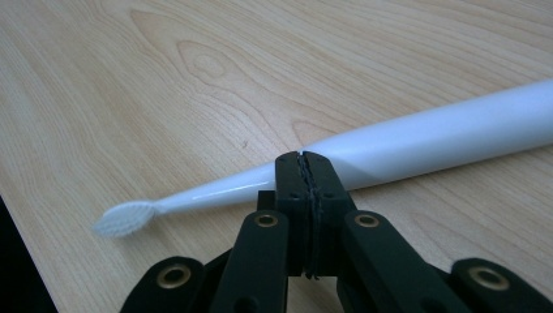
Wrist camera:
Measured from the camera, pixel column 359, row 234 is 0.06 m away.
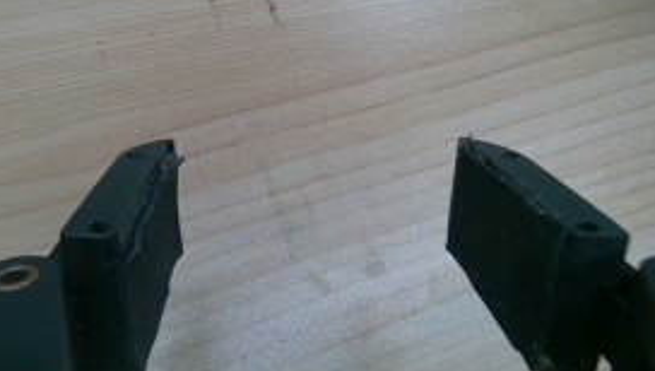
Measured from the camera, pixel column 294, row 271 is 0.15 m away.
